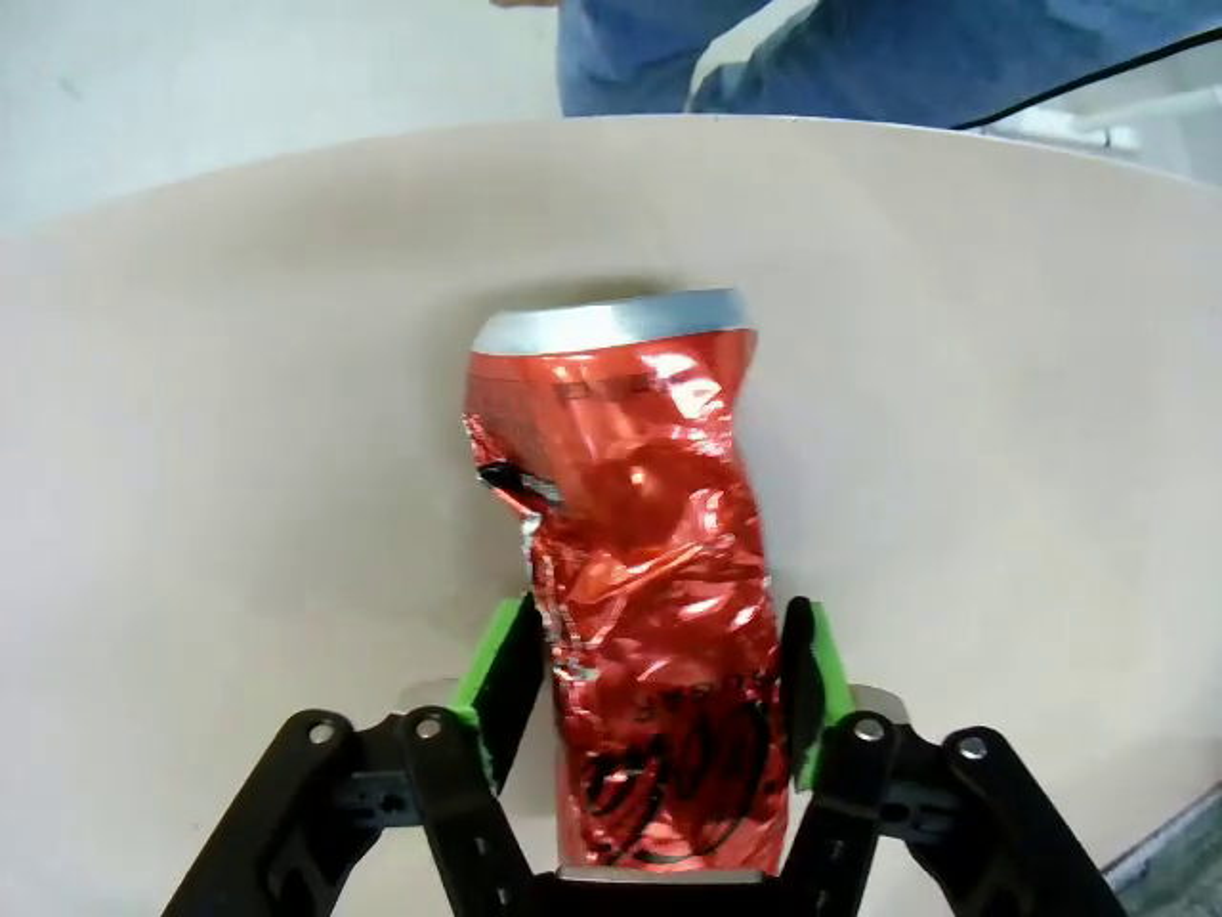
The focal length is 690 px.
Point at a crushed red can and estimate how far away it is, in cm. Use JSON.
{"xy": [600, 405], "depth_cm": 10.4}
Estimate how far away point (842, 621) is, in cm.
17.0
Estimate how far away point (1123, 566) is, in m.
0.189
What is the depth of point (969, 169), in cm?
15.4
